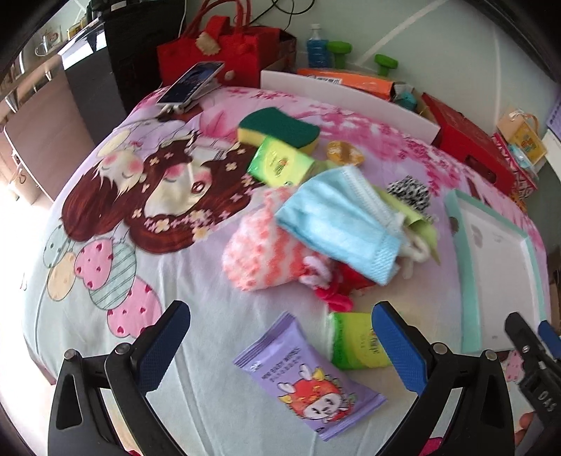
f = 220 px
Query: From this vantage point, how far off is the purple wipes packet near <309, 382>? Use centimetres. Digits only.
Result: 12.2
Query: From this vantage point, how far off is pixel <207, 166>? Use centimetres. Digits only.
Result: 24.2
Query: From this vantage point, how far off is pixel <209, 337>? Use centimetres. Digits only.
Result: 15.6
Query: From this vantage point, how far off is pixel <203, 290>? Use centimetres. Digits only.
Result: 17.4
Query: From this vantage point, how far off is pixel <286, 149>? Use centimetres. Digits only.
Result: 20.7
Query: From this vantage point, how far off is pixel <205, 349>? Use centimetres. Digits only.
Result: 15.1
